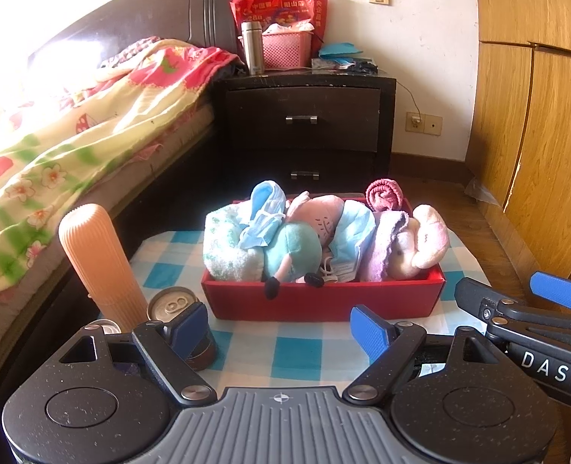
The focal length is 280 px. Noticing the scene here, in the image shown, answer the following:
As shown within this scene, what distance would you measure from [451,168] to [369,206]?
996mm

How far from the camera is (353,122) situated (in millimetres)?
749

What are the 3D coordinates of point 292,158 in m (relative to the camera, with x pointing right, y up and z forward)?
(0.021, 0.228, 0.862)

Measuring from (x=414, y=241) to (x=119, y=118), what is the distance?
27.00 inches

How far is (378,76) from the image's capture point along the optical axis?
67.1 cm

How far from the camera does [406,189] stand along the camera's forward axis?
109.9 cm

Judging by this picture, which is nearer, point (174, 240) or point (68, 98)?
point (174, 240)

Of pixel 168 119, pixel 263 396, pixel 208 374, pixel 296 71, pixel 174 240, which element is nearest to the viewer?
pixel 263 396

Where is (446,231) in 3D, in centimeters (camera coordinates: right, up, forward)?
(18.8, 0.3, 29.3)

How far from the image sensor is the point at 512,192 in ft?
2.295

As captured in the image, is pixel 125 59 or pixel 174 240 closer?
pixel 174 240

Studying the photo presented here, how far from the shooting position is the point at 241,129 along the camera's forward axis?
828 millimetres

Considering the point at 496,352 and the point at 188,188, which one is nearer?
the point at 496,352

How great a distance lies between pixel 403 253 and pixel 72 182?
49.4cm

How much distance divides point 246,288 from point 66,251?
0.636 feet

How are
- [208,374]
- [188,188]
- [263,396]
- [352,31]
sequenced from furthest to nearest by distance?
[352,31] > [188,188] > [208,374] > [263,396]

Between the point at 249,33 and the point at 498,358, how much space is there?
3.079 ft

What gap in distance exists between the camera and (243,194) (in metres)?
0.968

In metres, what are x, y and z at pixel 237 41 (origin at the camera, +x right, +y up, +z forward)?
(-0.173, 0.712, 0.868)

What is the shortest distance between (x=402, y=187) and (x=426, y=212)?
0.896 metres

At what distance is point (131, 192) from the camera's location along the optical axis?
493mm

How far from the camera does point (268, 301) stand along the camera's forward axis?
1.033ft

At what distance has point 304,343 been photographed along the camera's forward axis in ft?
1.027
